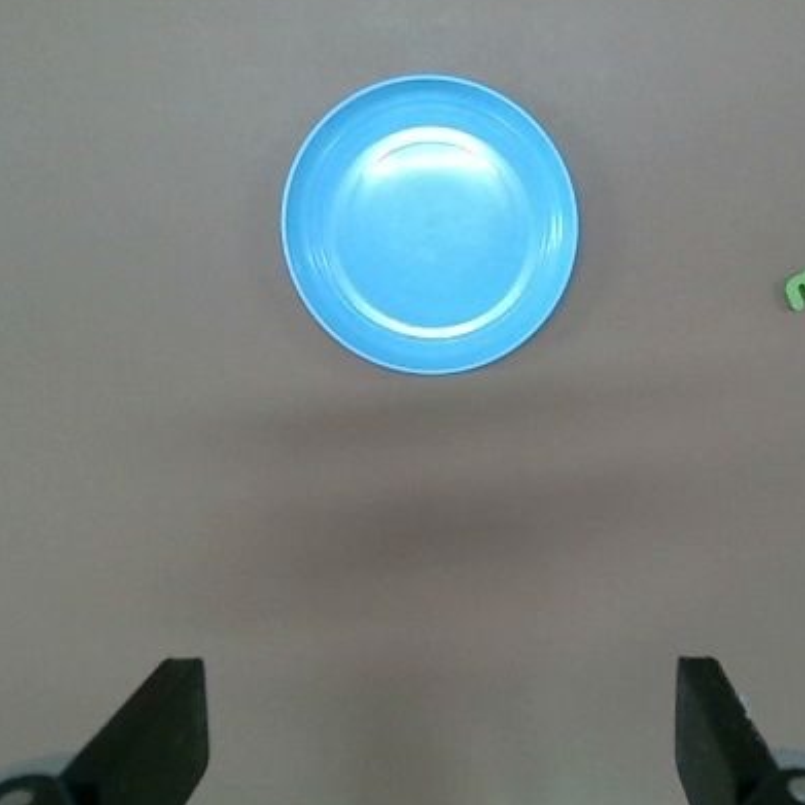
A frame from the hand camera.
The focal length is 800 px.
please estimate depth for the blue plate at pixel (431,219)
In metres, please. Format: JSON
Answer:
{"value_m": 0.547}
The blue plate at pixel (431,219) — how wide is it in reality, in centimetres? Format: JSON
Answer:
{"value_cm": 19.6}
